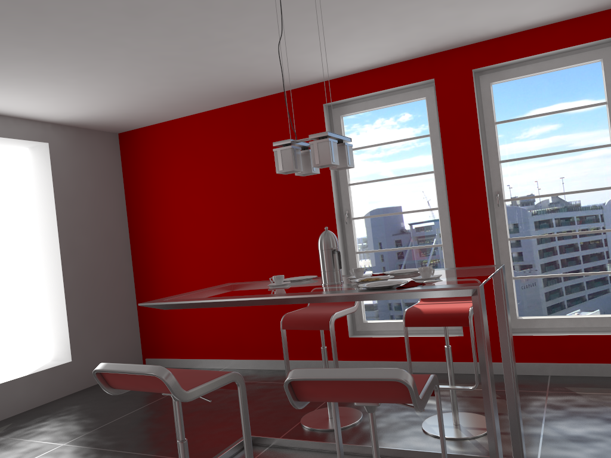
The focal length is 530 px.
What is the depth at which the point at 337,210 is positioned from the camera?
4781 mm

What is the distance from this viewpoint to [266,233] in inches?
199

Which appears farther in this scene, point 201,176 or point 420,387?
point 201,176

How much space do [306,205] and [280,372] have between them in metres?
1.58

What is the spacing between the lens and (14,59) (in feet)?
11.3

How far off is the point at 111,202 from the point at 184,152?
100 cm

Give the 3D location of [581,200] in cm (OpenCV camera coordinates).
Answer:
(207, -22, 396)

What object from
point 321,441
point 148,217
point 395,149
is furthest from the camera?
point 148,217

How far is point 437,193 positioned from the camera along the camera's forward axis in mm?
4424

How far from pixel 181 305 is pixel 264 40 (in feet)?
6.39

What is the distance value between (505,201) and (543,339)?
1.10m

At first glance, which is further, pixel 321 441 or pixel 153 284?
pixel 153 284

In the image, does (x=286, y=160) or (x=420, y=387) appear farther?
(x=286, y=160)

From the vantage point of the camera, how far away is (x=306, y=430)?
3.42m

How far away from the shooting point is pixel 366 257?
4751 mm

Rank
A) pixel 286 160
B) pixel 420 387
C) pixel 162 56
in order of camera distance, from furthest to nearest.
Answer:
1. pixel 162 56
2. pixel 286 160
3. pixel 420 387

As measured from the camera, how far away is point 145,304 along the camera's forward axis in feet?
8.86

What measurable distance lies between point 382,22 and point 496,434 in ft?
8.66

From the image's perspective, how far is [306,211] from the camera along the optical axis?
4864 millimetres

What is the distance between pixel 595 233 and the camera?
3.93 meters

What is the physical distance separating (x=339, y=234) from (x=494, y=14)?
2145mm

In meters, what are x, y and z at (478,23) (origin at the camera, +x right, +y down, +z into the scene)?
(1.22, -1.45, 3.72)

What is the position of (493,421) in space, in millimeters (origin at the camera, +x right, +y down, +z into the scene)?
(693, 711, 1955)
